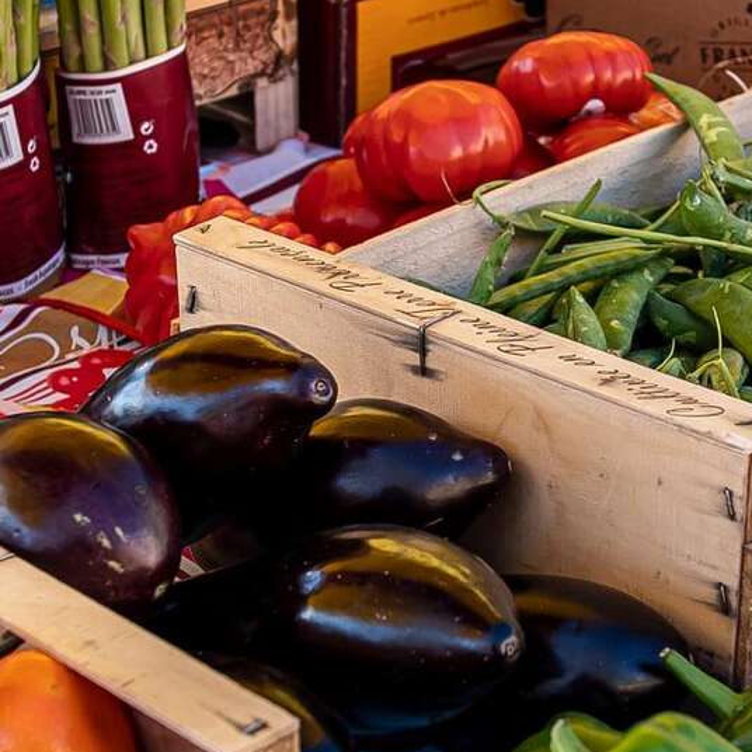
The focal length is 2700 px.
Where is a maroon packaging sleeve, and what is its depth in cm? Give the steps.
Pixel: (125, 152)
Opposite edges: (94, 265), (163, 54)
Apparent span = sqrt((163 - 94)^2 + (265 - 54)^2) = 222 px
Real span: about 11.1 cm
Distance from the camera = focal length * real span / apparent span = 2700 * 11.1 / 222 = 135.0 cm
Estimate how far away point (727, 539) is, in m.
0.981
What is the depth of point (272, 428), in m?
0.970
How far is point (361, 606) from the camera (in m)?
0.924
